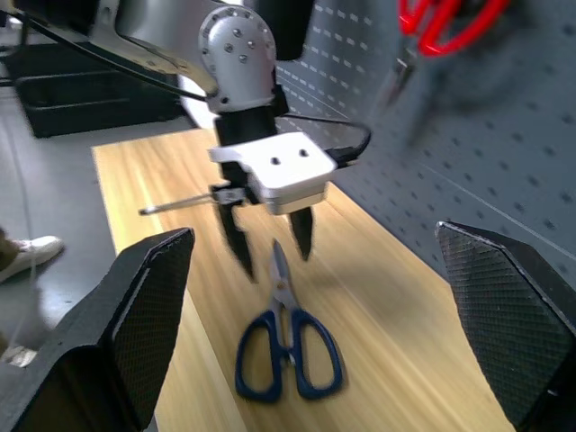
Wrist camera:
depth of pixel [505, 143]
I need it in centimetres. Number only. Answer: 27.6
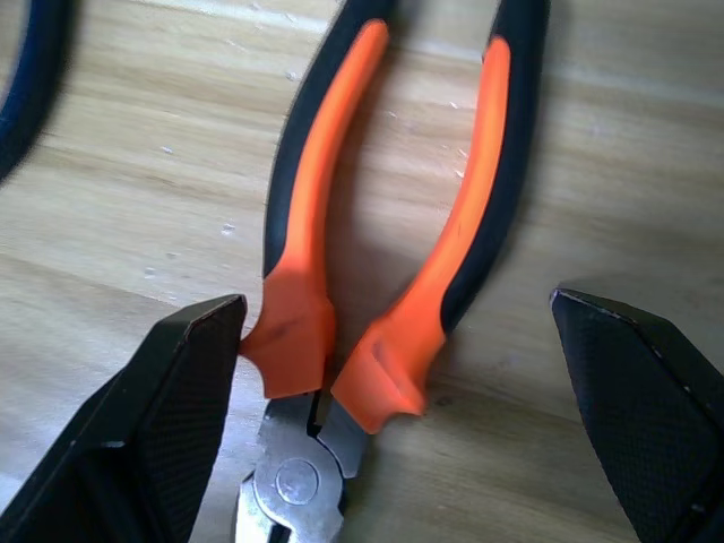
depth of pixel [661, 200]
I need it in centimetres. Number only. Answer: 10.1
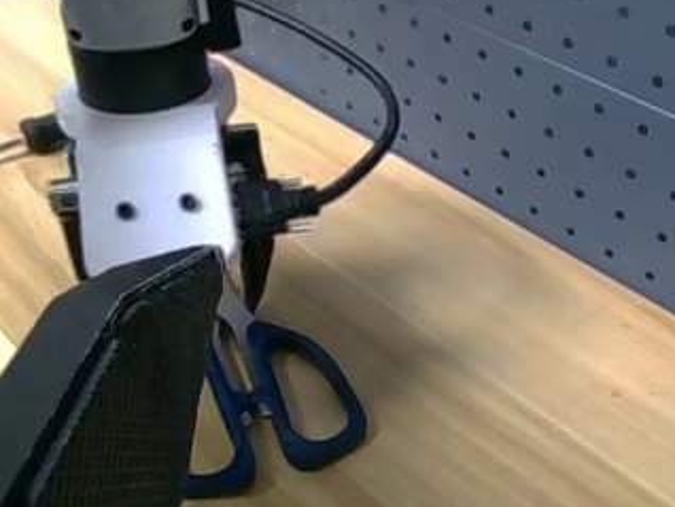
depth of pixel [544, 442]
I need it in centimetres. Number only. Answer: 33.9
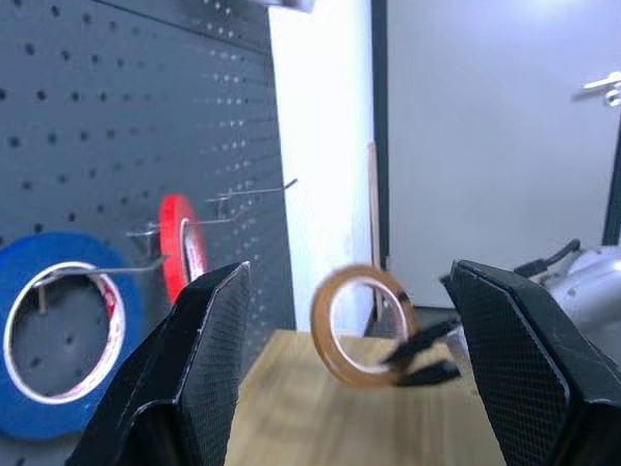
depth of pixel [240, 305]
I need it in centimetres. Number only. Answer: 9.9
